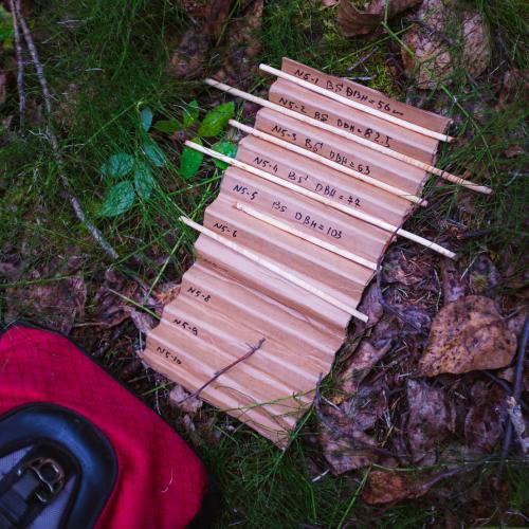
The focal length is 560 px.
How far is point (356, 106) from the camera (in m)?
0.462
